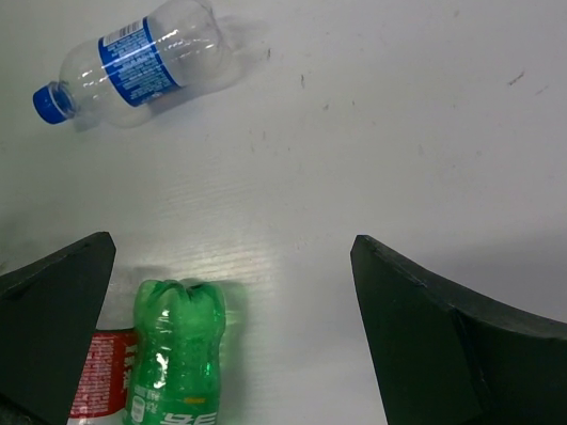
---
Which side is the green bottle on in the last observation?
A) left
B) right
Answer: A)
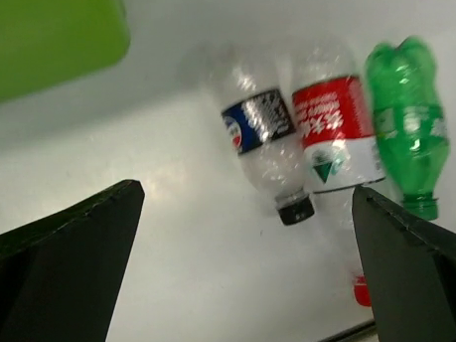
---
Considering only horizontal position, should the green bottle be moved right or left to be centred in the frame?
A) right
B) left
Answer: B)
